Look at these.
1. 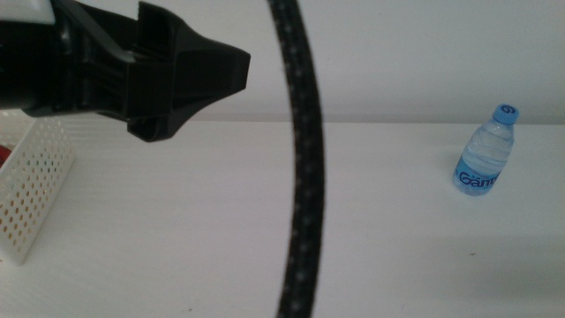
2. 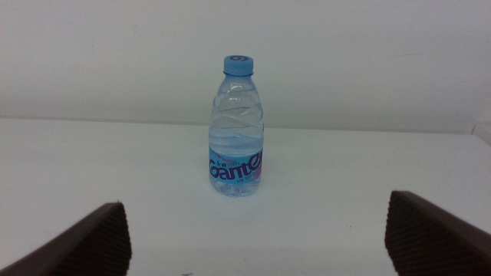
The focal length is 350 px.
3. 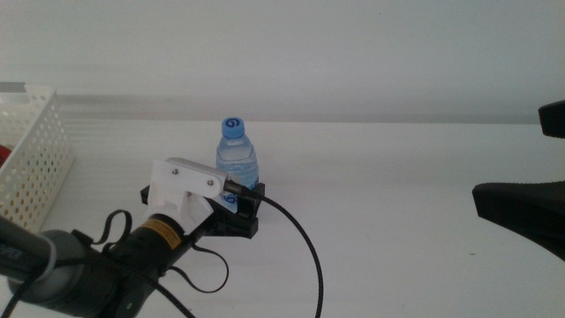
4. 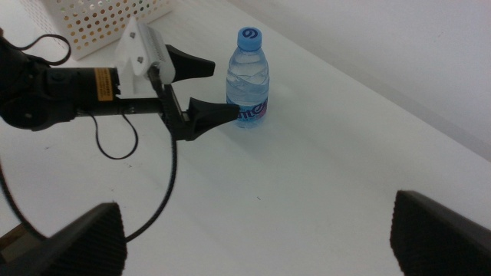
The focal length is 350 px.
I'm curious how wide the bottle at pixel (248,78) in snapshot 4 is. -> The bottle at pixel (248,78) in snapshot 4: about 6.1 cm.
